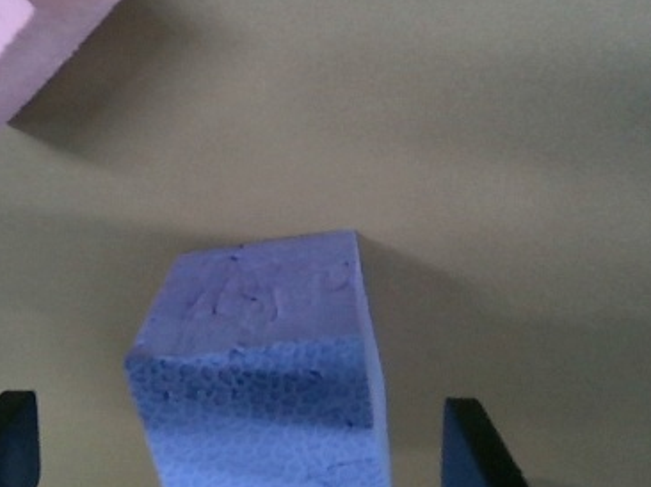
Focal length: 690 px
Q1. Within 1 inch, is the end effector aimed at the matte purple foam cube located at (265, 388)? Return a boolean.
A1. True

